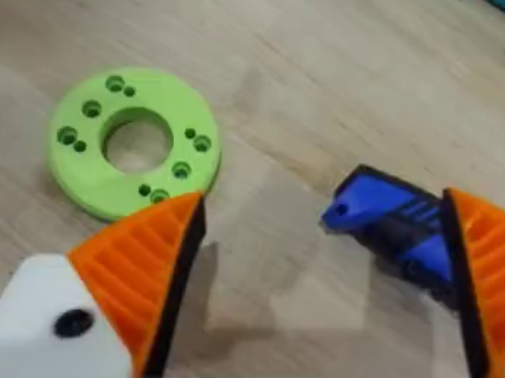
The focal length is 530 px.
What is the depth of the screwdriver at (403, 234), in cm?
30.6
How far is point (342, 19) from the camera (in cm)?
36.8
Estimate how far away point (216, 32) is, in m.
0.340
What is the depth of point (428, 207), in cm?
29.8
